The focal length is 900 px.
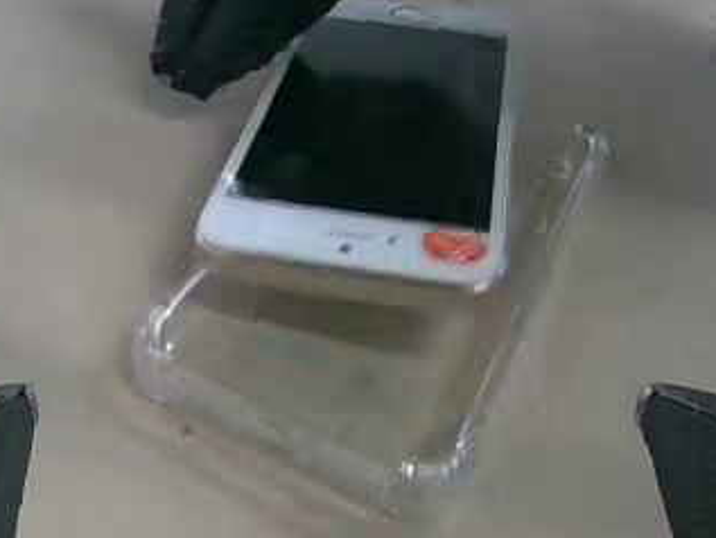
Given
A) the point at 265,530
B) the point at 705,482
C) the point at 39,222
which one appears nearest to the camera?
the point at 705,482

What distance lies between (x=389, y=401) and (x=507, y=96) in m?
0.086

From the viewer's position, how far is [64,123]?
0.200 m

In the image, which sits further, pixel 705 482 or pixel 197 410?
pixel 197 410

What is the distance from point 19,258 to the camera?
16.5 cm

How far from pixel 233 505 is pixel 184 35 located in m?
0.107

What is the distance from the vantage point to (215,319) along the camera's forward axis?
163 mm

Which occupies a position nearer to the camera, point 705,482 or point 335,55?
point 705,482

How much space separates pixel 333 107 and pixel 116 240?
0.056 m

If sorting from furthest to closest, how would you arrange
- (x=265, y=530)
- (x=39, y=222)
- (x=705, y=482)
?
(x=39, y=222)
(x=265, y=530)
(x=705, y=482)

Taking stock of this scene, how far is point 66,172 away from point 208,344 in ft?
0.186

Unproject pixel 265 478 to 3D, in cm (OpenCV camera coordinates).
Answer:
(-1.5, 3.4, 14.1)

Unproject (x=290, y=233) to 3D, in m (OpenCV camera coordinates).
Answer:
(-0.013, -0.006, 0.165)

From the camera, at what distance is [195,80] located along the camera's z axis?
20.0 centimetres

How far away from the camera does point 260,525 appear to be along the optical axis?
134mm

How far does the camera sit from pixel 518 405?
162 millimetres

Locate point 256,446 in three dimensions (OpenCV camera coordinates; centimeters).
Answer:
(-1.7, 2.9, 14.4)

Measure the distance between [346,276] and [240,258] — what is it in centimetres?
1.9

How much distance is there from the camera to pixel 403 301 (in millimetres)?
163

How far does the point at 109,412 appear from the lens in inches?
5.66

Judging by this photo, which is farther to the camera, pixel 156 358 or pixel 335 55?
pixel 335 55

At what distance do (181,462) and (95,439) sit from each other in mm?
14

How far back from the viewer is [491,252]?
0.552ft
